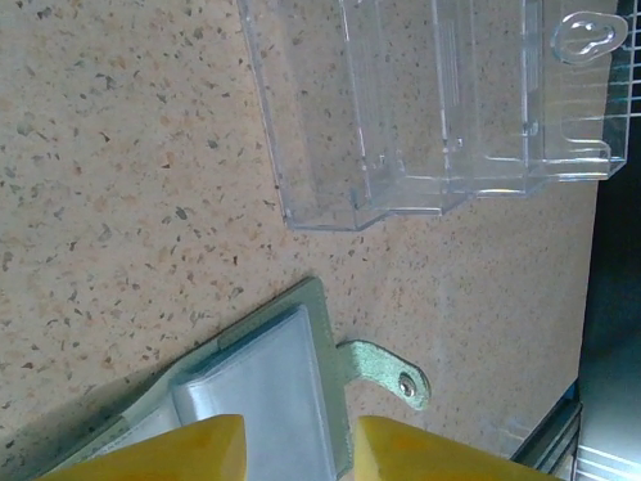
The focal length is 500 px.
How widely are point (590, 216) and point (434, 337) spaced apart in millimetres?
377

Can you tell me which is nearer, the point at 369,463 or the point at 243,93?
the point at 369,463

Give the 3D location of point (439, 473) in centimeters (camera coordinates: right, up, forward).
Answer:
(1.6, -3.2, 6.9)

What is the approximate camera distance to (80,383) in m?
0.141

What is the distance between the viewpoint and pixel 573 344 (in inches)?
23.71

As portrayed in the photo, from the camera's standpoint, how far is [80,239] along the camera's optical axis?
0.138m

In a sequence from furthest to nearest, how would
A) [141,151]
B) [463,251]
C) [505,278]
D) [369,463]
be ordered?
[505,278], [463,251], [141,151], [369,463]

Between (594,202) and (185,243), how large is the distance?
565 millimetres

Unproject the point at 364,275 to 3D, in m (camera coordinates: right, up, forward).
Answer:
(0.021, -0.018, 0.248)

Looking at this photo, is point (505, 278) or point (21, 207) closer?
point (21, 207)

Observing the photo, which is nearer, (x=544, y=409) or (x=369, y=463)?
(x=369, y=463)

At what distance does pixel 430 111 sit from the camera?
0.281m

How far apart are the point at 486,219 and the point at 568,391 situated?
1.359 feet

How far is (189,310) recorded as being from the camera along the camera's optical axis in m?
0.169

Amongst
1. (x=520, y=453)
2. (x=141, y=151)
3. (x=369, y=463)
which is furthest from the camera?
(x=520, y=453)

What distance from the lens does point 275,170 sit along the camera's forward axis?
19.5cm

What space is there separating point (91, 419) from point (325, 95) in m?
0.151

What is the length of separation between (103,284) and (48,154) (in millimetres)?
40

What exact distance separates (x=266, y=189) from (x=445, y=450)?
0.134m

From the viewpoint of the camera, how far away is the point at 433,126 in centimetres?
28.5

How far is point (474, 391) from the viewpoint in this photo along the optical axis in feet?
1.248

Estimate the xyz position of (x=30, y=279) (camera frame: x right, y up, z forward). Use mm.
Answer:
(-77, -10, 128)

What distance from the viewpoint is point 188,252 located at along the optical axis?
167 mm
